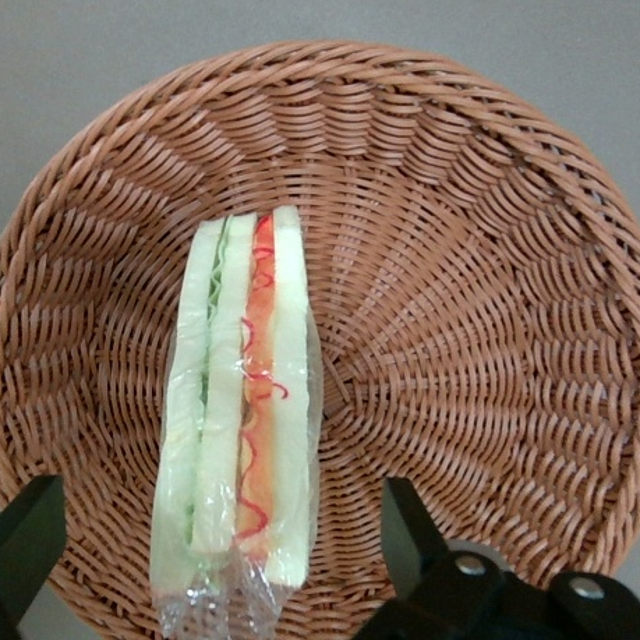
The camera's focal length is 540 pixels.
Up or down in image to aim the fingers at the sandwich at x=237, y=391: up
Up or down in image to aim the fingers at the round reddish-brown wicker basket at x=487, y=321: up
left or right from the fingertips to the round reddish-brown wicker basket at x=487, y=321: right
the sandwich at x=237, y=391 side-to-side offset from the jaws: 0.2 cm to the right
